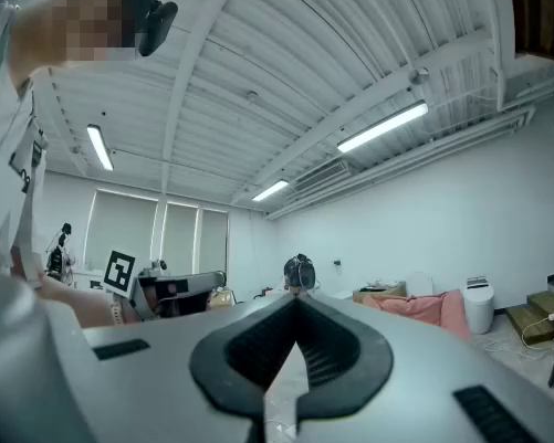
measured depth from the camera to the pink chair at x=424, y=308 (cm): 70.5
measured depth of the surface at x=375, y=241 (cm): 269.7
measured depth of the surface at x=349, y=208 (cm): 325.1
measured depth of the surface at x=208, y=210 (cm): 442.2
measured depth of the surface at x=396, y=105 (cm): 147.8
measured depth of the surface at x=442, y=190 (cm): 180.3
